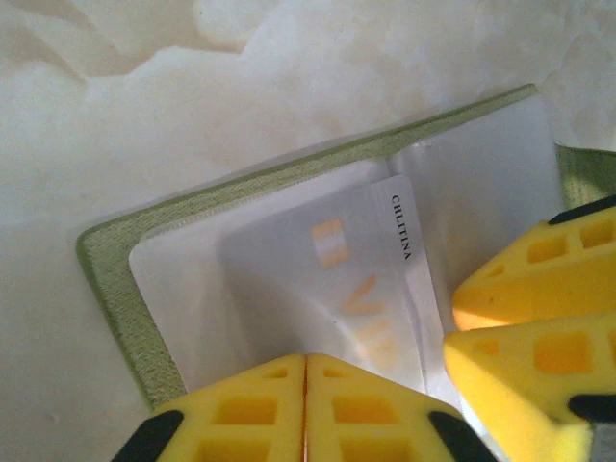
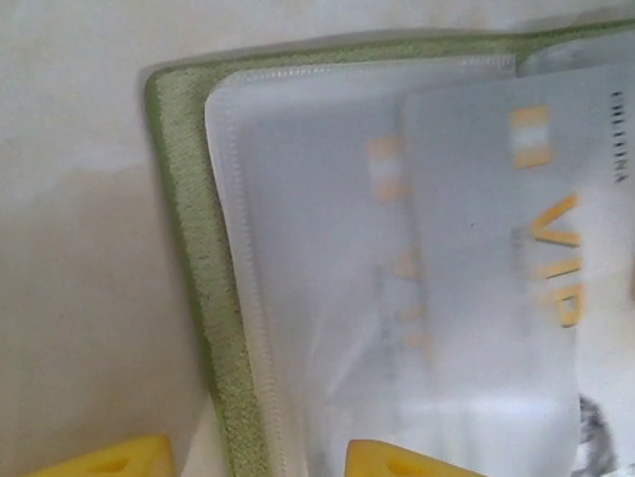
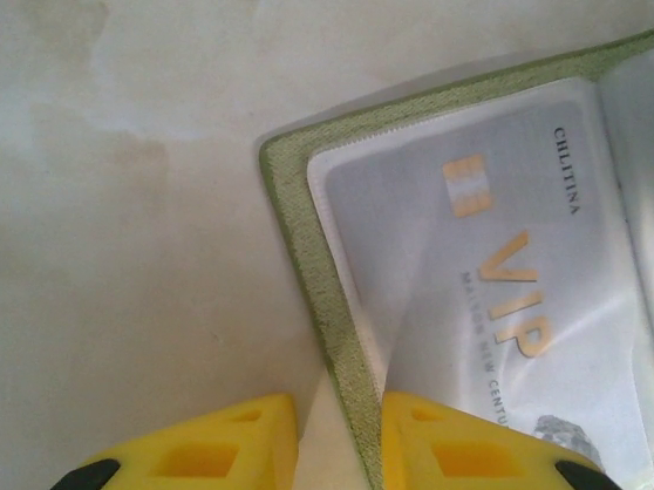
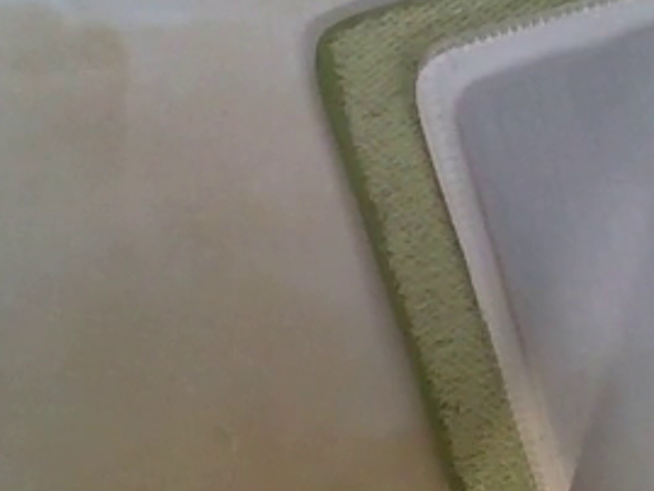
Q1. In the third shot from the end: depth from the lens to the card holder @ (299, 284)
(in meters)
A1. 0.101 metres

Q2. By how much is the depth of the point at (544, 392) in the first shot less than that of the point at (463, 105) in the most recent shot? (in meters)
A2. 0.021 metres

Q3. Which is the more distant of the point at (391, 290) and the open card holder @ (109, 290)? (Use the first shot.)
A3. the point at (391, 290)

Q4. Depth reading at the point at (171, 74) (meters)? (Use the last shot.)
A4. 0.088 metres

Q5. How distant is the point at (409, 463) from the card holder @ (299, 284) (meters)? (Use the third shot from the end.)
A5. 0.035 metres

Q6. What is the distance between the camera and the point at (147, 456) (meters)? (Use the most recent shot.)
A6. 0.090 metres

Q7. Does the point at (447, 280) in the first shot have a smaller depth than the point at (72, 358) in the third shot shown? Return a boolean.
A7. false

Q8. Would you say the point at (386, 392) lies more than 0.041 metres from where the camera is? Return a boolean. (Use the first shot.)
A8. true

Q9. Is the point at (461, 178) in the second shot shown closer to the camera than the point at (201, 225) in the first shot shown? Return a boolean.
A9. false

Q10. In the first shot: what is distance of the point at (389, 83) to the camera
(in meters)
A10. 0.110 metres

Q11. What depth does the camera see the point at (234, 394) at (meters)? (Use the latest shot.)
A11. 0.090 metres

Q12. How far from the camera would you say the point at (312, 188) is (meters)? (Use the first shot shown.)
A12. 0.099 metres

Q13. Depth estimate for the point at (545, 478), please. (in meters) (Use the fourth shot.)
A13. 0.094 metres

